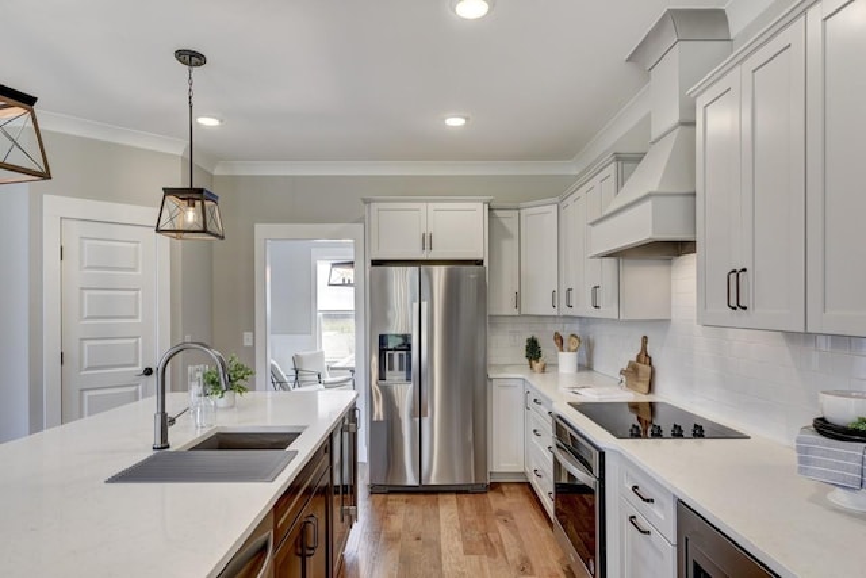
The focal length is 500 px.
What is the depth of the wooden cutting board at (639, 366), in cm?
303.1
